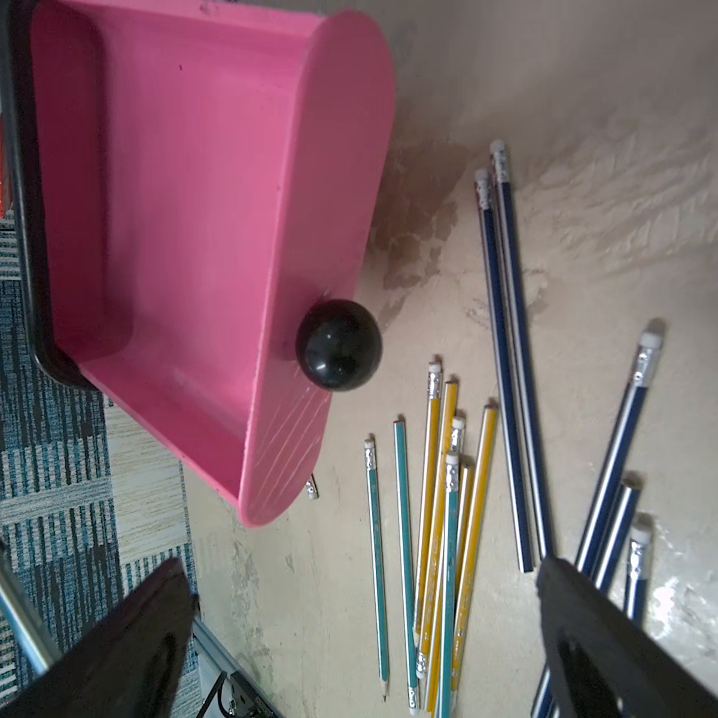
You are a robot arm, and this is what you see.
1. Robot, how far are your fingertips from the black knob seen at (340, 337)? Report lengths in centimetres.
7.0 cm
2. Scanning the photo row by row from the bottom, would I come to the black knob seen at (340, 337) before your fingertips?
no
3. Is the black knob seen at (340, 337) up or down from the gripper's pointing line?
up
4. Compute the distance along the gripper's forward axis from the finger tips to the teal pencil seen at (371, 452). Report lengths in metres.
0.173 m
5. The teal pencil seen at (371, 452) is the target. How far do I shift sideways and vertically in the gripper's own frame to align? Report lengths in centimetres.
0.4 cm to the right, 10.4 cm down
